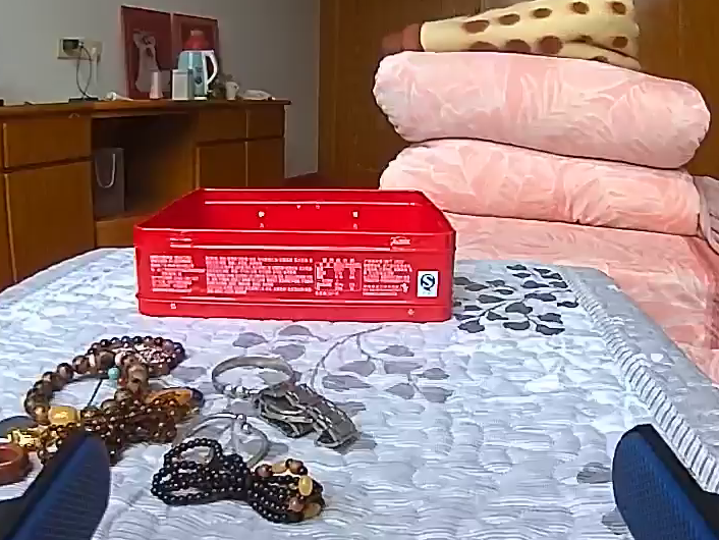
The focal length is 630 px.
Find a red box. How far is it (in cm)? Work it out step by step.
Position in the image: (330, 255)
Opposite edges: (135, 251), (453, 256)
Apparent size = √((453 - 135)² + (256 - 251)²) = 318 px
Real size ≈ 23.6 cm
Distance = focal length × real size / apparent size = 630 × 23.6 / 318 = 46.8 cm
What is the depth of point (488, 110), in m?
1.112
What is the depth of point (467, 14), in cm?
375.2
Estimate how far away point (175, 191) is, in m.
2.559
